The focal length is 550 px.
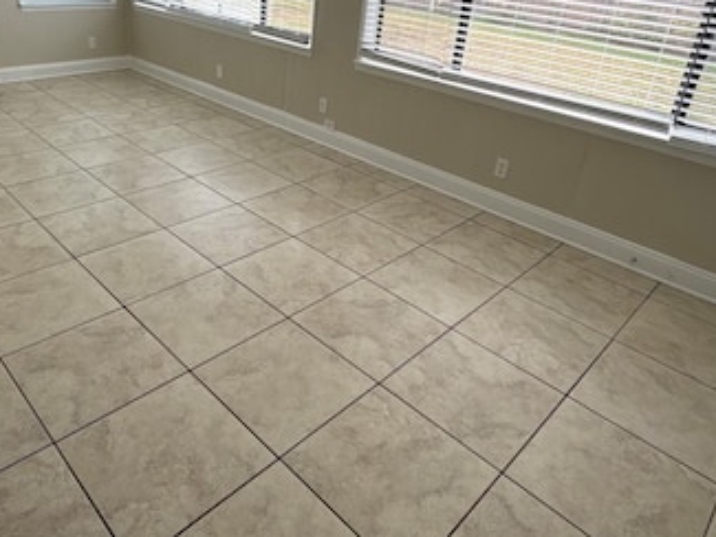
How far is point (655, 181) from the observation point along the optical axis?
9.35 feet

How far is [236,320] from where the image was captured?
7.64ft

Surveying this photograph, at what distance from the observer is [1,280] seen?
2317mm

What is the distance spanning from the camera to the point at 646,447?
2102 millimetres

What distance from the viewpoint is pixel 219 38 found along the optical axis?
448 cm

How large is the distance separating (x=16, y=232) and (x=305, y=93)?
2298 millimetres

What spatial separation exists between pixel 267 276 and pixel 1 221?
148 centimetres

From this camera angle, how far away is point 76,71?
5.12 m

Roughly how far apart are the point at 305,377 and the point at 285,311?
39cm

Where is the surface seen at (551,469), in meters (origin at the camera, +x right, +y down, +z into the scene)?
(0.59, 0.60, 1.97)

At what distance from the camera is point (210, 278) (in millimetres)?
2554

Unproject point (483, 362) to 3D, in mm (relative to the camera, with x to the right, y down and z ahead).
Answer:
(478, 336, 2346)

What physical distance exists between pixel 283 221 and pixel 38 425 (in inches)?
65.1

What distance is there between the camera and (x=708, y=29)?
243cm

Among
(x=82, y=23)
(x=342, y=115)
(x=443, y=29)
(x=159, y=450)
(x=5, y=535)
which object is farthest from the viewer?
(x=82, y=23)

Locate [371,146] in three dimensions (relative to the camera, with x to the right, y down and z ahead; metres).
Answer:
(0.08, -0.91, 3.89)

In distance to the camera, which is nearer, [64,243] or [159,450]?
[159,450]

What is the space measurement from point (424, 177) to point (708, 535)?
2377 mm

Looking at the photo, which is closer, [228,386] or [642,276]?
[228,386]

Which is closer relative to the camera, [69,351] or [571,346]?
[69,351]

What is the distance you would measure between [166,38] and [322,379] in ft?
14.2

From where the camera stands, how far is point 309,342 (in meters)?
2.28

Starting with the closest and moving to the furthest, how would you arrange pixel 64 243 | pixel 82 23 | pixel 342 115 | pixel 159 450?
pixel 159 450, pixel 64 243, pixel 342 115, pixel 82 23
